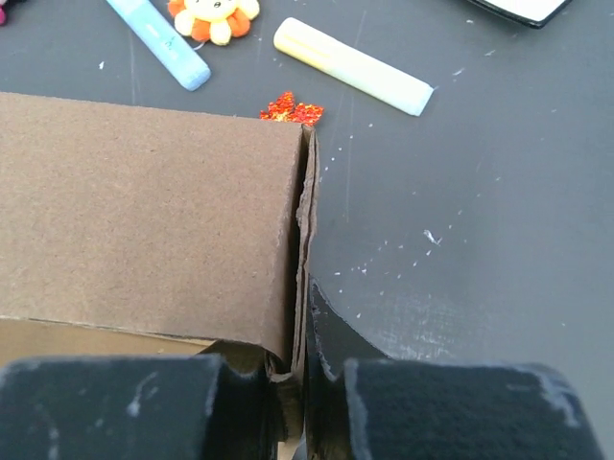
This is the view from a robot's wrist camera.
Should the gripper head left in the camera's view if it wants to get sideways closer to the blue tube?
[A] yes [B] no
A
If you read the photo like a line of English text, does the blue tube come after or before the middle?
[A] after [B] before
B
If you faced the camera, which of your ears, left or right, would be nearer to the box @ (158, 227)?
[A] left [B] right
B
